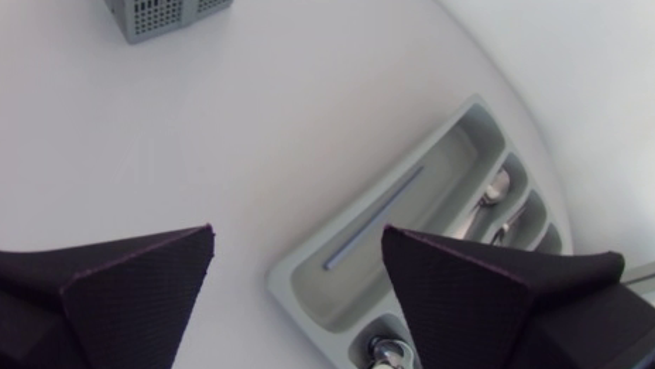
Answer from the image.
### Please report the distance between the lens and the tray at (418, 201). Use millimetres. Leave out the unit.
365

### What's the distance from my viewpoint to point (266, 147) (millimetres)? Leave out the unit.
306

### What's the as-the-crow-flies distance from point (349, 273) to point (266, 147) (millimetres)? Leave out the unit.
146

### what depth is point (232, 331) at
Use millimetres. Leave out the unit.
242

